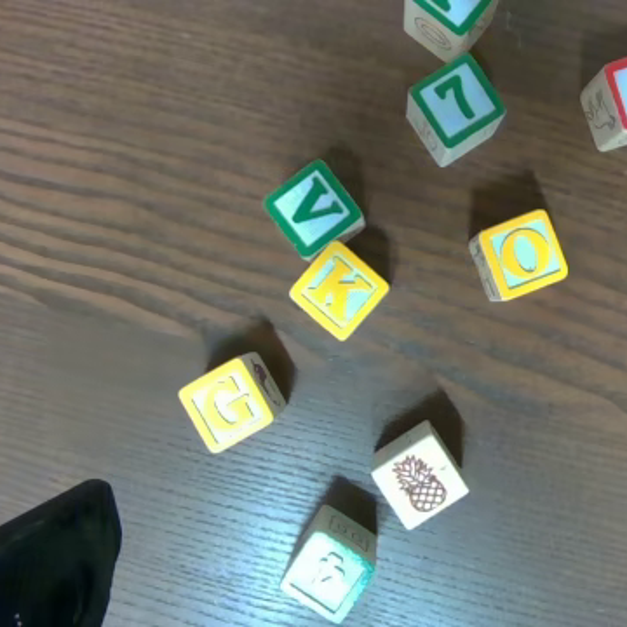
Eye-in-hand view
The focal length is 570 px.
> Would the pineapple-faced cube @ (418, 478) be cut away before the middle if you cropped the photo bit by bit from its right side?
yes
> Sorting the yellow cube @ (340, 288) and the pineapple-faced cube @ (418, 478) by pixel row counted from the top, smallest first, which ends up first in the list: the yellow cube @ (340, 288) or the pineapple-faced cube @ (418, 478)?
the yellow cube
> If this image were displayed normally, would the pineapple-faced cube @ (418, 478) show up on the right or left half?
right
